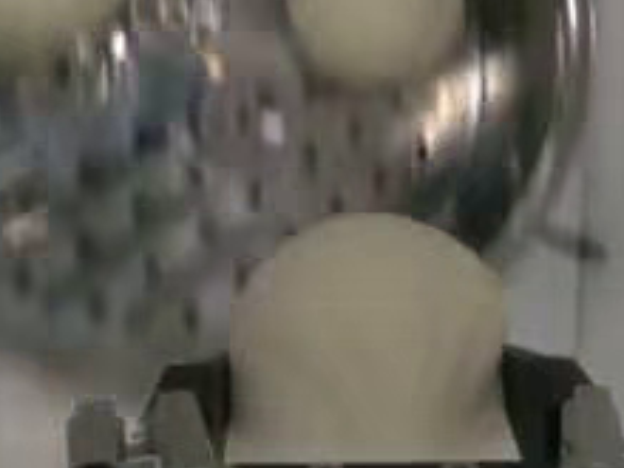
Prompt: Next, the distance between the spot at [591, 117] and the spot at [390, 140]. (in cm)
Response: Straight line: 27.9 cm.

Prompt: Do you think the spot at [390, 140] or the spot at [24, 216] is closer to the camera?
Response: The nearer one is the spot at [24, 216].

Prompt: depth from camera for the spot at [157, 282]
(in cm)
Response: About 35.0 cm.

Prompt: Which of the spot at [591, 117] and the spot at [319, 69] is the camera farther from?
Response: I think the spot at [591, 117].

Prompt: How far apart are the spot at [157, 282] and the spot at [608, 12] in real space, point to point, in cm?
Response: 41.0 cm

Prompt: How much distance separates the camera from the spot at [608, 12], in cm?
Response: Roughly 62.1 cm.

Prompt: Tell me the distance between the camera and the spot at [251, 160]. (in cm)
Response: Its depth is about 36.6 cm.

